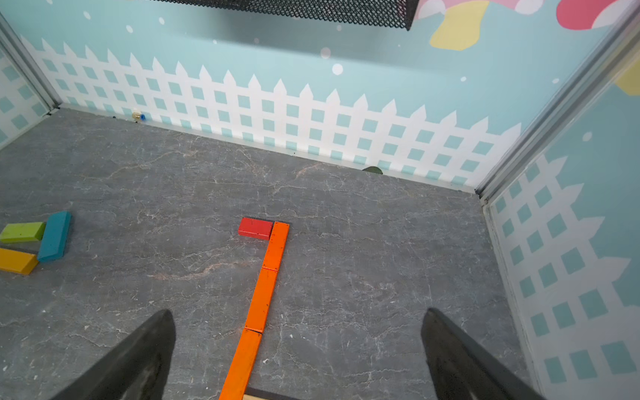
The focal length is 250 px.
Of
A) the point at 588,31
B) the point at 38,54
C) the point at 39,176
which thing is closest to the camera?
the point at 588,31

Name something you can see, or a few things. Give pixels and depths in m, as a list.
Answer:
- orange blocks [261, 300]: 0.406 m

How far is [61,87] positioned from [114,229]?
0.521 m

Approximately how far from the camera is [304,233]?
50.3 cm

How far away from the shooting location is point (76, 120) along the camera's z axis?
24.34 inches

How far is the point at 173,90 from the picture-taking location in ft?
1.950

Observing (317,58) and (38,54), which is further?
(38,54)

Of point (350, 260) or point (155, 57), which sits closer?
point (350, 260)

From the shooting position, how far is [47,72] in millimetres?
611

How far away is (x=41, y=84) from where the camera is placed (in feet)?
2.048

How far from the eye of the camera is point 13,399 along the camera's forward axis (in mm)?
307

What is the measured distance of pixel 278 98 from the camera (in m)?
0.568

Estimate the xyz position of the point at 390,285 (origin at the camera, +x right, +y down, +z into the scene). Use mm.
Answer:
(121, 139, 464)

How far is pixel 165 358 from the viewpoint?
0.293 ft

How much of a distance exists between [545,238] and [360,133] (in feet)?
1.252

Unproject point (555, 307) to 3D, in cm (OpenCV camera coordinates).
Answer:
(36.4, 15.6, 43.5)

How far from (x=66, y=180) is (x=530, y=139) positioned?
0.965 meters

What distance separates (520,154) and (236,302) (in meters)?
0.604
